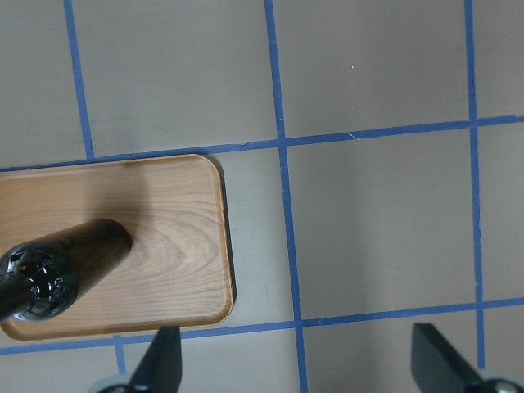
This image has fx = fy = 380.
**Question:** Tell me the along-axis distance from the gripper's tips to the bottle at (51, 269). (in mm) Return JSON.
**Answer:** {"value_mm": 155}

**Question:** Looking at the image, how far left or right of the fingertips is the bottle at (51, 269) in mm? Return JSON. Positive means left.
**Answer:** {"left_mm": 190}

